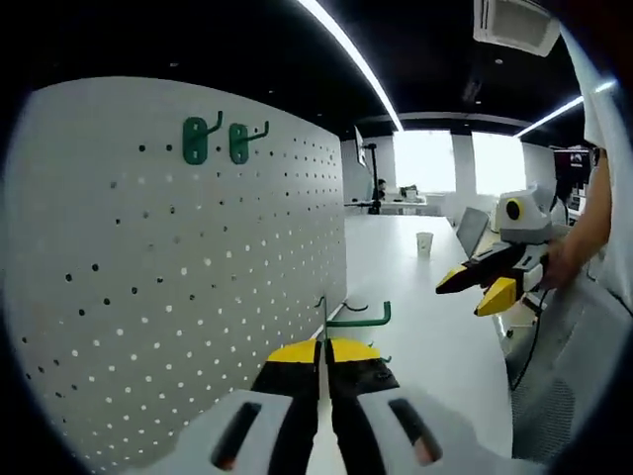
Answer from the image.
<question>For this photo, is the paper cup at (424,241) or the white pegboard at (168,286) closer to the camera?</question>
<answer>white pegboard</answer>
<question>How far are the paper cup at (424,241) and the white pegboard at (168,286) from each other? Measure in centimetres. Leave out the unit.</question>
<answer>79.3</answer>
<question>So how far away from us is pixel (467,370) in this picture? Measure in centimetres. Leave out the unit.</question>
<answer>21.7</answer>
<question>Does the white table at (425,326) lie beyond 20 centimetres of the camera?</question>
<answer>yes</answer>
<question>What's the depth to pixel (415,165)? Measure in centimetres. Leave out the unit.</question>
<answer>477.3</answer>
